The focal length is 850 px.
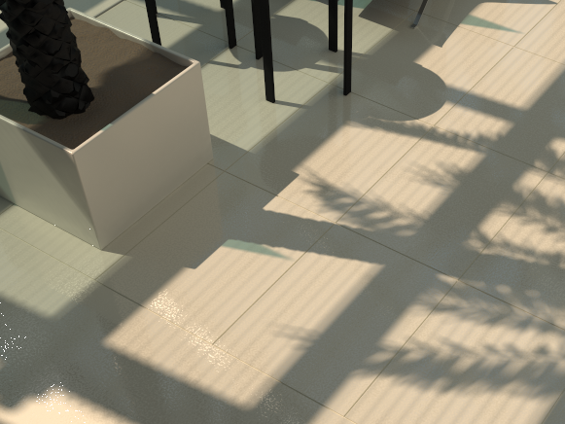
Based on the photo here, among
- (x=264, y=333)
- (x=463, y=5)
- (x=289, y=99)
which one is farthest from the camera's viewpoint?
(x=463, y=5)

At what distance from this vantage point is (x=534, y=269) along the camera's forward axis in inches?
186

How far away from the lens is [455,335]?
438 centimetres

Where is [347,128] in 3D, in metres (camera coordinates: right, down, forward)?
(0.42, -0.52, 5.75)

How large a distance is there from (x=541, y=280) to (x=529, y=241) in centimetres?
31

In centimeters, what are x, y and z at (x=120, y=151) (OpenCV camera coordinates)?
(-86, -30, 483)

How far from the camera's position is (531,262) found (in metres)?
4.77

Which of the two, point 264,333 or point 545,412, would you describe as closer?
point 545,412

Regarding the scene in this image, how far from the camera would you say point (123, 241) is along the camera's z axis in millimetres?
5018

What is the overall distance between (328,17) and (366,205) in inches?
82.0

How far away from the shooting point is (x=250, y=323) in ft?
14.8

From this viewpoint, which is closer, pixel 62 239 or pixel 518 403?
pixel 518 403

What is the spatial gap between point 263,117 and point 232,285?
1526mm

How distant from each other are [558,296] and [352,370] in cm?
125

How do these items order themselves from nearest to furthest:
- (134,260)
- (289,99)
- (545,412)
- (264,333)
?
(545,412), (264,333), (134,260), (289,99)

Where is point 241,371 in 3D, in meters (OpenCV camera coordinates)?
(-0.21, 0.79, 4.26)

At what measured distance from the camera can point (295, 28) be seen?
21.9 feet

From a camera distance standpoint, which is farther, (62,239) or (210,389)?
(62,239)

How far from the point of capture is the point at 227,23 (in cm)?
638

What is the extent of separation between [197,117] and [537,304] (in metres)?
2.24

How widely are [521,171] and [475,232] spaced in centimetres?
66

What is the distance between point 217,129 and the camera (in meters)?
5.78

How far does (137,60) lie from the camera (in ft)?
17.2
